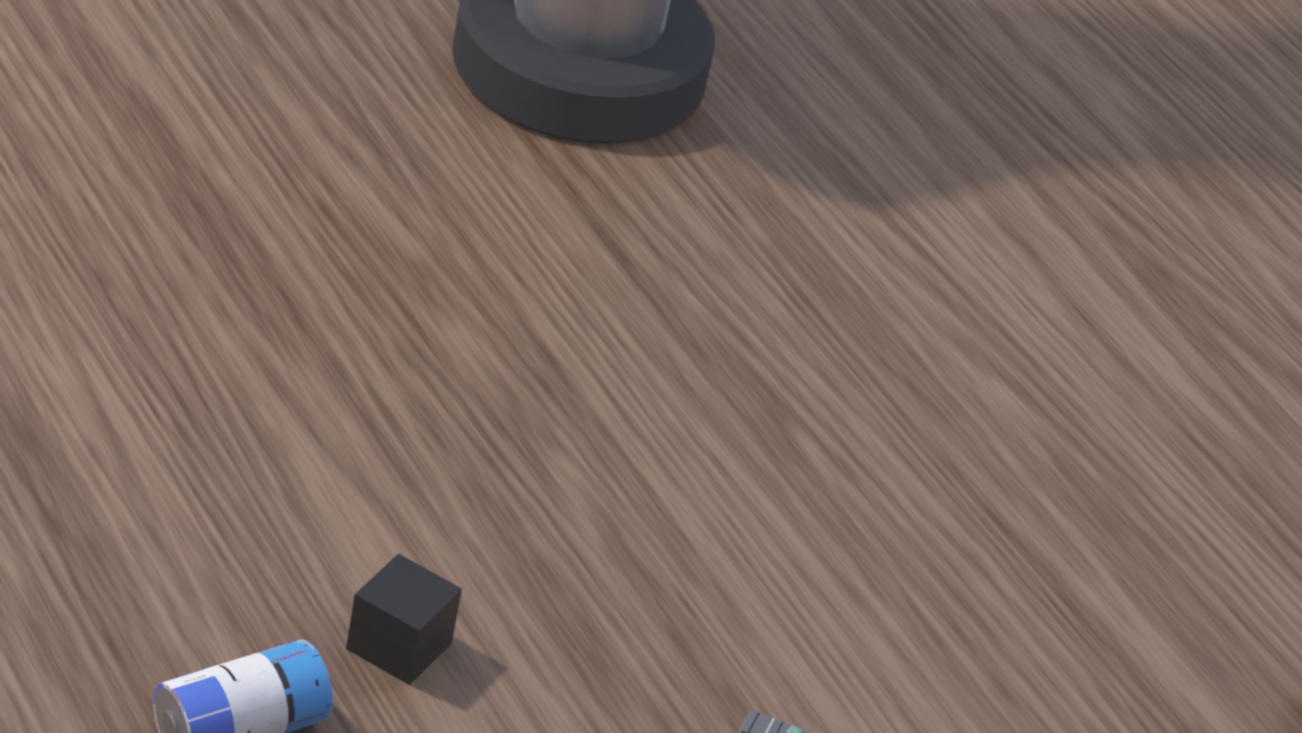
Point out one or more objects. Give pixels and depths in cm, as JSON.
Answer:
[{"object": "battery", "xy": [248, 694], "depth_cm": 120.9}]

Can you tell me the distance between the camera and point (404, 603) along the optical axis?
126.1 centimetres

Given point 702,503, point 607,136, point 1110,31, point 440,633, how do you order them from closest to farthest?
point 440,633 < point 702,503 < point 607,136 < point 1110,31

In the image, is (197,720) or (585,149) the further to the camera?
(585,149)

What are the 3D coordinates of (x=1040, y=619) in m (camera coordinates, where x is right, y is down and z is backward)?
(0.168, 0.109, -1.366)

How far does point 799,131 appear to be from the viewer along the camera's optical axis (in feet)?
5.31

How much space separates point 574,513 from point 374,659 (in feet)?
0.44

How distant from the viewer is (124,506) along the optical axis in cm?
132.1

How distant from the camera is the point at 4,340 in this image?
54.62 inches

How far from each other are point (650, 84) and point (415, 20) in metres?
0.14

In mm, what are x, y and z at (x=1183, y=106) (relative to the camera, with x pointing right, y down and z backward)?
(286, -140, -1700)

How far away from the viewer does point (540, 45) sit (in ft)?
5.17

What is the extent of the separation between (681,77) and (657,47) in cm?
2.4

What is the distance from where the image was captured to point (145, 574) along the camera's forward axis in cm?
129.2

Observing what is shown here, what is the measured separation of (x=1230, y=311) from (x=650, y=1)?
1.066 feet

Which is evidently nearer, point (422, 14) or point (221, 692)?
point (221, 692)

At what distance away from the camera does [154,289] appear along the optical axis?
4.699ft

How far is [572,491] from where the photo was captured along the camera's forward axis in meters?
1.38
